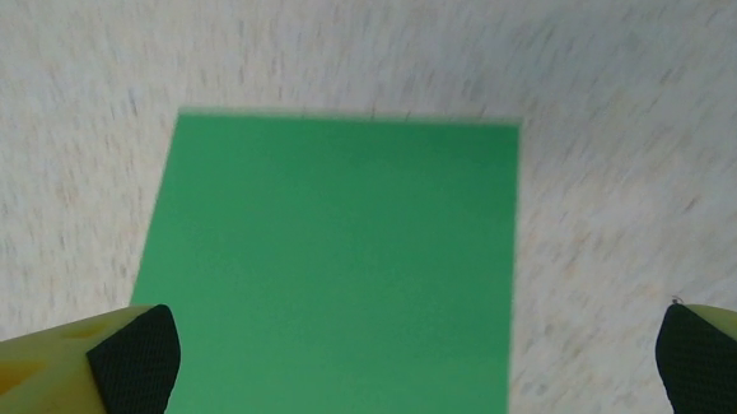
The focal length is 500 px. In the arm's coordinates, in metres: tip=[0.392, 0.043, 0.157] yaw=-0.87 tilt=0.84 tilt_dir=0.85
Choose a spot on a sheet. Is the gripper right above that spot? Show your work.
Sheet: pixel (337, 268)
Spot straight below the gripper: (467, 333)
Error right in the image: about -0.062 m
Error up in the image: about 0.032 m
Image right, in the arm's axes = (cos(yaw), sin(yaw)) = (cos(-0.87), sin(-0.87)) = (0.645, -0.764)
Image up, in the arm's axes = (-sin(yaw), cos(yaw)) = (0.764, 0.645)
Move = error right * image right + error up * image up = -0.062 * (0.645, -0.764) + 0.032 * (0.764, 0.645) = (-0.016, 0.068) m
Target = tip + move = (0.392, 0.043) + (-0.016, 0.068) = (0.376, 0.111) m
Length of the move = sqrt((-0.016)^2 + 0.068^2) = 0.070 m
Lined up (within 0.02 m)? 0.070 >= 0.02, so no
